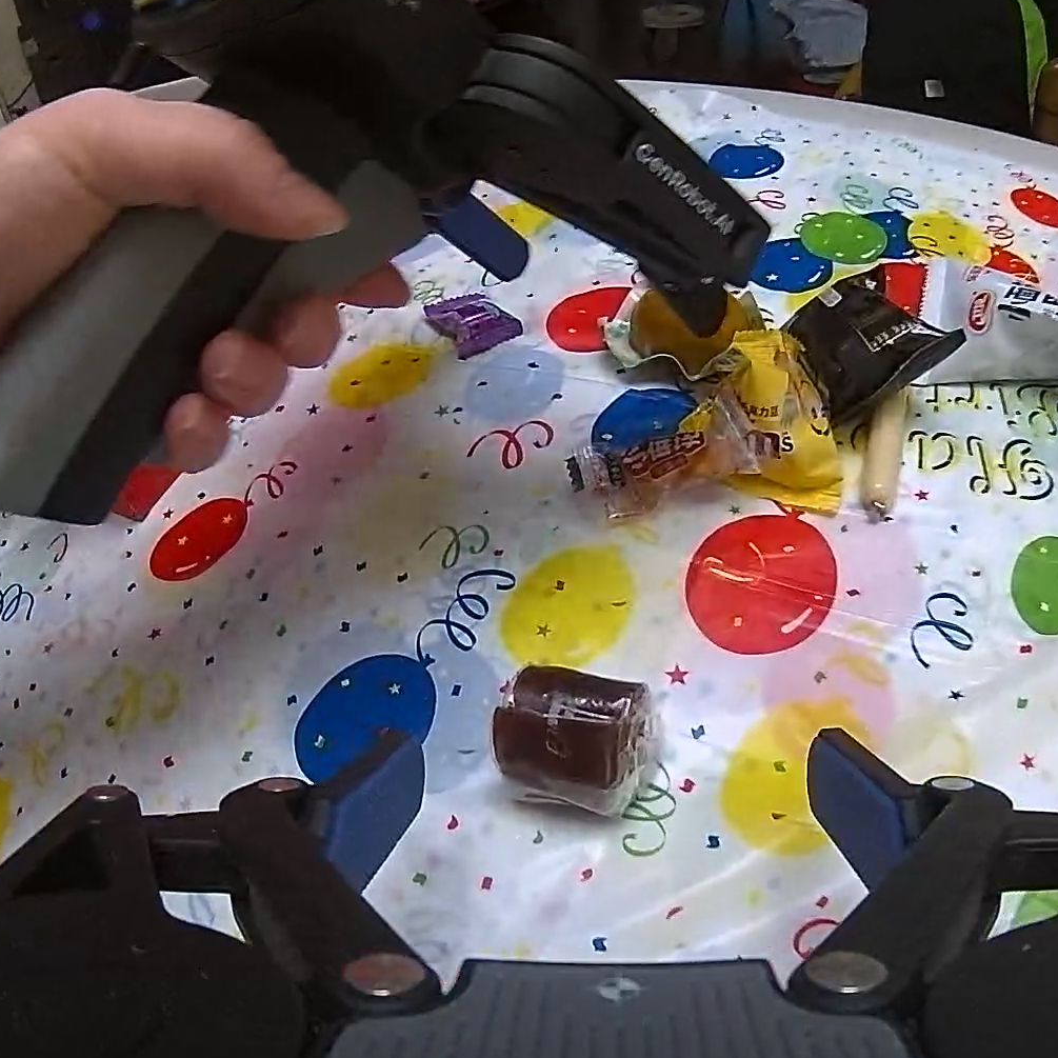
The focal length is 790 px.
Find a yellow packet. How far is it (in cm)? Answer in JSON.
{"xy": [783, 442], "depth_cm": 23.6}
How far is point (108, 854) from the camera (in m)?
0.069
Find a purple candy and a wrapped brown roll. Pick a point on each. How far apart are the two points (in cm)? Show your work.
Purple candy: pixel (470, 323), depth ≈ 31.3 cm
Wrapped brown roll: pixel (573, 742), depth ≈ 17.1 cm
Offset in the image plane ≈ 14.6 cm
Depth offset = 31.3 - 17.1 = 14.2 cm
Distance = √(offset in the image plane² + depth offset²) = √(14.6² + 14.2²) = 20.4 cm
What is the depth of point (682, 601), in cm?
22.6
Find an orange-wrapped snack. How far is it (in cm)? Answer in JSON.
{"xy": [657, 463], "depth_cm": 24.1}
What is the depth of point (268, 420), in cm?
29.5
